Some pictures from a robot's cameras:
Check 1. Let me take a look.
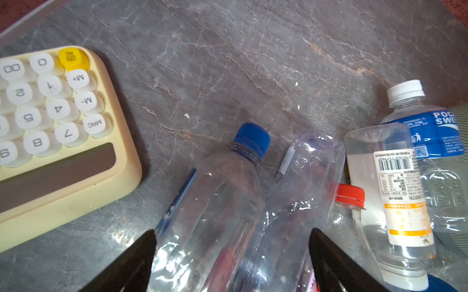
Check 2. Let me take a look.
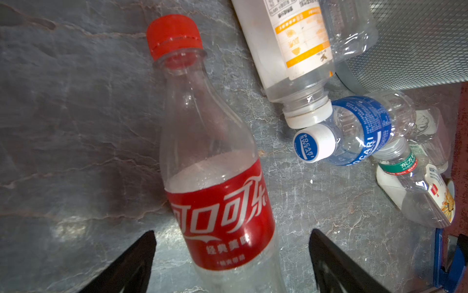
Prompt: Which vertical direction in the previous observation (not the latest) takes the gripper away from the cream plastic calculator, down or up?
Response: down

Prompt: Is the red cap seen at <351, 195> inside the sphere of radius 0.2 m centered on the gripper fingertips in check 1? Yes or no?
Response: Yes.

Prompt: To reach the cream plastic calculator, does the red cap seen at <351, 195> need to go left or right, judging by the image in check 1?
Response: left

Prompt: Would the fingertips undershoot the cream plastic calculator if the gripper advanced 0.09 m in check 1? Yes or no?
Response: No.

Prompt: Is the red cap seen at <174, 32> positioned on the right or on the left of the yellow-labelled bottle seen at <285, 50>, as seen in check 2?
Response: left

